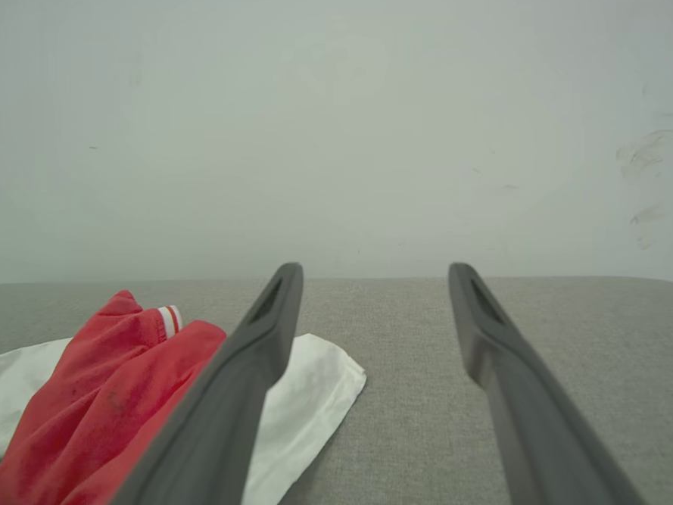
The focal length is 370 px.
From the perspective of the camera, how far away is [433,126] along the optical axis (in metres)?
0.512

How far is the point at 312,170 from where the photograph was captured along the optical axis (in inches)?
22.44

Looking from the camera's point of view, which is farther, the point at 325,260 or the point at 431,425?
the point at 325,260

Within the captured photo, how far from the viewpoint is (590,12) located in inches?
16.59

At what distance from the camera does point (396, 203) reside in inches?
22.32

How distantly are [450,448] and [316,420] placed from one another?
0.288 feet

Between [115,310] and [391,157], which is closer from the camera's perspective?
[115,310]

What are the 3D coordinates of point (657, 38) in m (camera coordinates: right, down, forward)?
(0.405, -0.272, 0.416)

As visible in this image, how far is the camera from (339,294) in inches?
16.56

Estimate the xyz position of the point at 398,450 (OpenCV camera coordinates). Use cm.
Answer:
(3.8, 12.3, 22.6)

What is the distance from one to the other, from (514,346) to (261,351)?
0.176 feet

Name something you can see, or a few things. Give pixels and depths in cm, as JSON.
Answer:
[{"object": "garment", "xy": [101, 408], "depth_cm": 23.2}, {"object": "pale wall", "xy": [374, 121], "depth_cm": 52.4}]

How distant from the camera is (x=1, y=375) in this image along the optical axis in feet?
1.099

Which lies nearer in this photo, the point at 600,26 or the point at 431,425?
the point at 431,425

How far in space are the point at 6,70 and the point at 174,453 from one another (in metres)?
0.788

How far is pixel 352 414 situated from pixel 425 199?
0.380 meters

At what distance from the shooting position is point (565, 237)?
540 millimetres

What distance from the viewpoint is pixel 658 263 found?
528 mm
